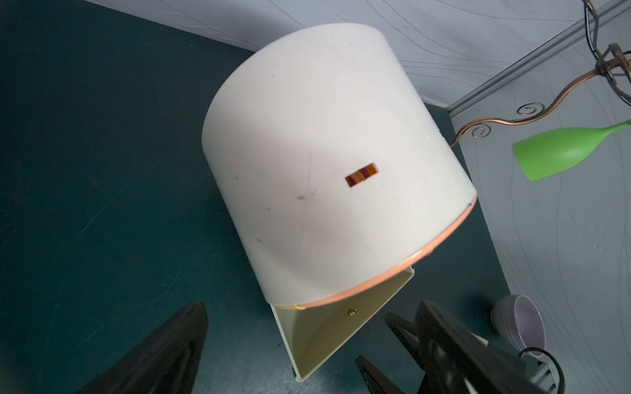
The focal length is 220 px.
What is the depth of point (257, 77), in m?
0.155
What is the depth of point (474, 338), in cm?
7.3
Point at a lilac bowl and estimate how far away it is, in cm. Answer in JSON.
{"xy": [519, 323], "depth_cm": 49.3}
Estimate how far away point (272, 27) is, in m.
0.412
